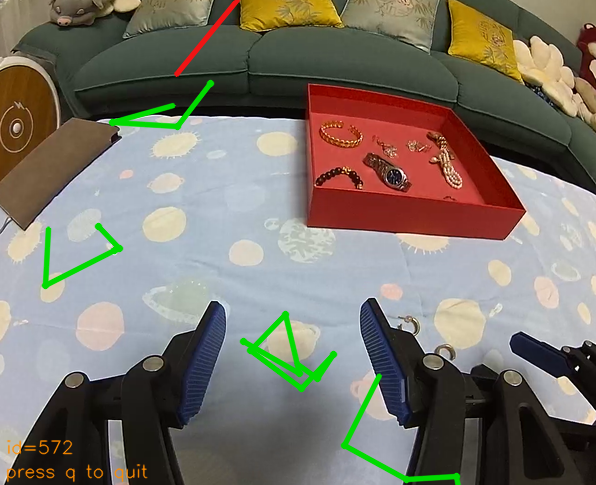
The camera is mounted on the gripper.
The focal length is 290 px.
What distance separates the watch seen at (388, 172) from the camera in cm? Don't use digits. Thirty-one centimetres
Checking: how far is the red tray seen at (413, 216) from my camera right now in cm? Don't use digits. Twenty-five centimetres
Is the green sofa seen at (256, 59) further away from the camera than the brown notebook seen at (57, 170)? Yep
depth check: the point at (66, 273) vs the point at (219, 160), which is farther The point at (219, 160)
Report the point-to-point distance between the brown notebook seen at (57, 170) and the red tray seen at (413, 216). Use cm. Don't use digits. Forty-four centimetres
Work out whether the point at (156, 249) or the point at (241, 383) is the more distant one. The point at (156, 249)
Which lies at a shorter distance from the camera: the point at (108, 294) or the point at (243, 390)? The point at (243, 390)
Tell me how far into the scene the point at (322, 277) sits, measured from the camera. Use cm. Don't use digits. Twenty-three centimetres
